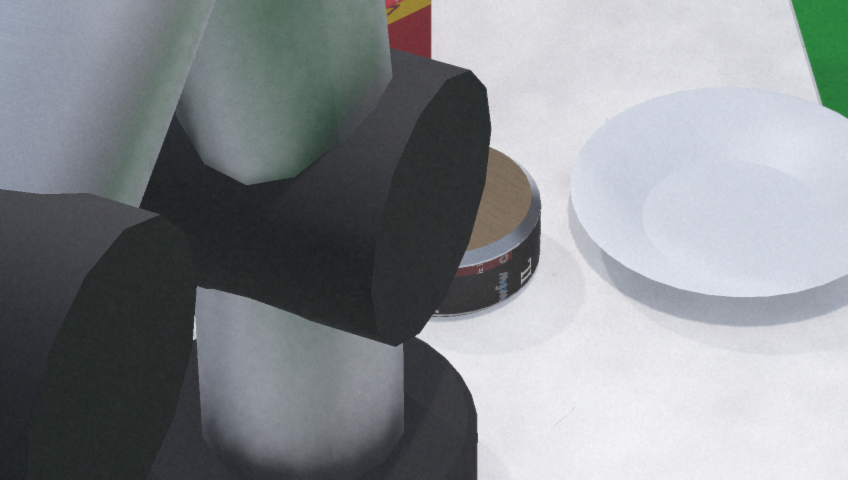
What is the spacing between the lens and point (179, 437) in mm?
1432

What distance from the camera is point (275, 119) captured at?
1282mm

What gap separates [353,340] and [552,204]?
0.246m

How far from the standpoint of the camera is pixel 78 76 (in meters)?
1.085

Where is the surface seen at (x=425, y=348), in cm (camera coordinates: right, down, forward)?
(0.1, 4.4, 147.1)

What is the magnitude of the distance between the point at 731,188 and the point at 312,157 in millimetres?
344

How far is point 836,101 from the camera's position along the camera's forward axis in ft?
9.586

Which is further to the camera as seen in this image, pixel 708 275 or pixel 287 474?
pixel 708 275

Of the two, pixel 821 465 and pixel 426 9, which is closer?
pixel 821 465

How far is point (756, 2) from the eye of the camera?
5.598 ft

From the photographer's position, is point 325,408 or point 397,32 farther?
point 397,32

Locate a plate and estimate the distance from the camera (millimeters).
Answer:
(720,191), 1594 millimeters

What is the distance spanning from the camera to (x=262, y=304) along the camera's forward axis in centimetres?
135.1

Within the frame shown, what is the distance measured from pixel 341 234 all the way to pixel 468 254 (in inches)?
8.81

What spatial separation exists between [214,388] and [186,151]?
0.120 metres

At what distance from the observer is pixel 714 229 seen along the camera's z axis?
1.575 m

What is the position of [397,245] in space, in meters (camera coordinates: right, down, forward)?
(-0.010, 0.002, 1.315)

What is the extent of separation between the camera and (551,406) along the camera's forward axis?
149.6cm
